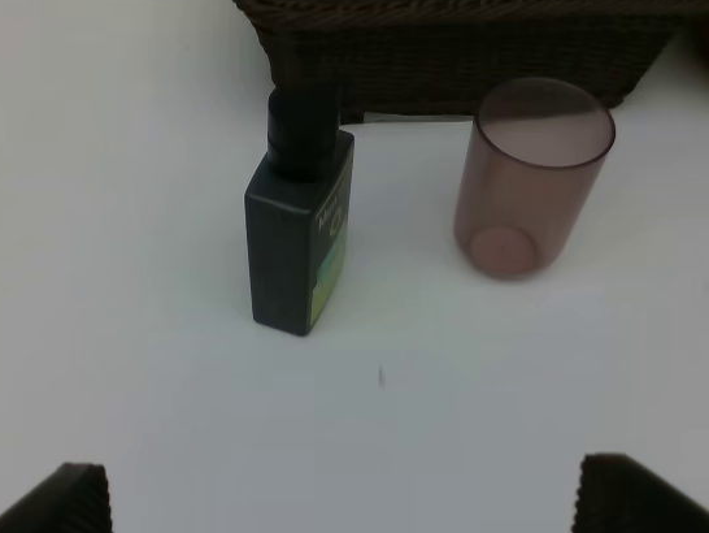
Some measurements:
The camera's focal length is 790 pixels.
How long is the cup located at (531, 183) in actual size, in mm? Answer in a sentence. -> The real-world length of the cup located at (531, 183) comes to approximately 109 mm.
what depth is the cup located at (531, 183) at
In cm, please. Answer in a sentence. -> The z-distance from the camera to the cup located at (531, 183) is 38.0 cm.
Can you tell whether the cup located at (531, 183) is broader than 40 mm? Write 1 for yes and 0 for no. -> 1
